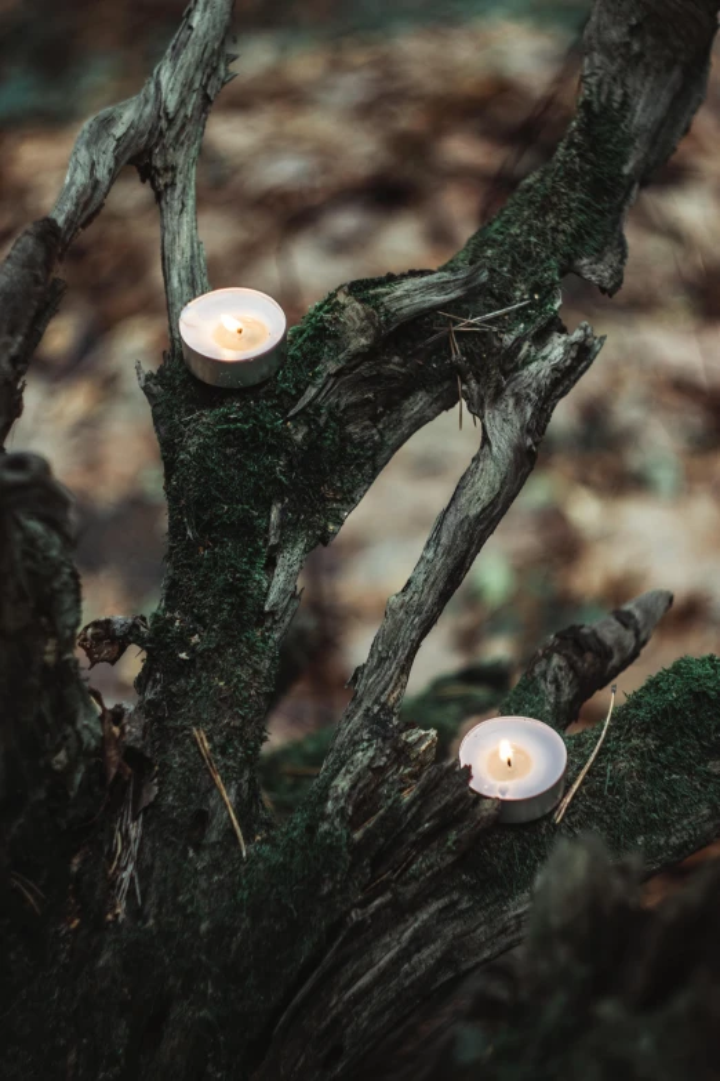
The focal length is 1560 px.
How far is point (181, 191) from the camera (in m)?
0.61
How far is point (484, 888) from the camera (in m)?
0.51
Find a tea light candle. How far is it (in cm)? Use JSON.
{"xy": [516, 765], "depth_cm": 53.7}
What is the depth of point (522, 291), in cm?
60.8
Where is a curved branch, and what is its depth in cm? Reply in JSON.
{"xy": [585, 660], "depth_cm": 61.9}
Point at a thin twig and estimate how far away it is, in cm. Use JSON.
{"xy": [586, 765], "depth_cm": 55.0}
